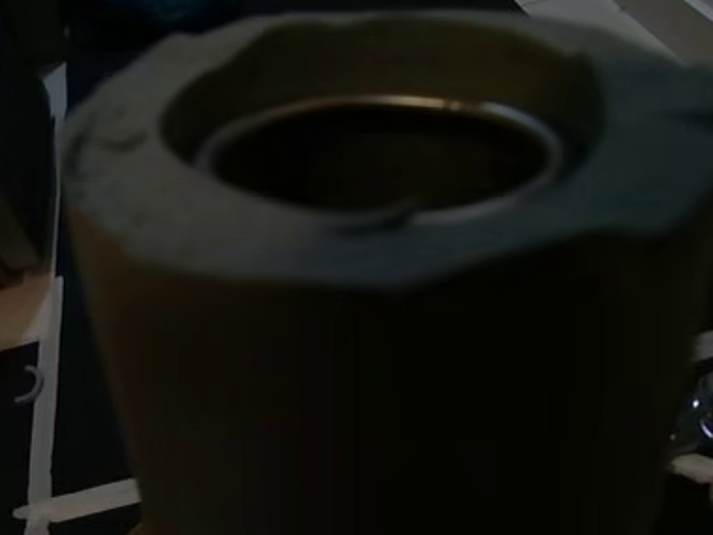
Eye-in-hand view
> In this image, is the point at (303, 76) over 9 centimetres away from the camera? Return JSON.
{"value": false}
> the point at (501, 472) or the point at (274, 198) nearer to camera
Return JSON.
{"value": "point at (274, 198)"}
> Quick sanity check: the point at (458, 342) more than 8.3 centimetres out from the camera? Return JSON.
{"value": false}
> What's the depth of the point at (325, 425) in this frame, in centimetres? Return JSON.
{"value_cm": 6.9}
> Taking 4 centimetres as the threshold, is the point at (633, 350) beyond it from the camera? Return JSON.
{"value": true}
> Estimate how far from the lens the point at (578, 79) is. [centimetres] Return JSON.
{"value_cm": 5.6}
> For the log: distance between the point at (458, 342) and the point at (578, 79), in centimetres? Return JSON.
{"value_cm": 2.2}
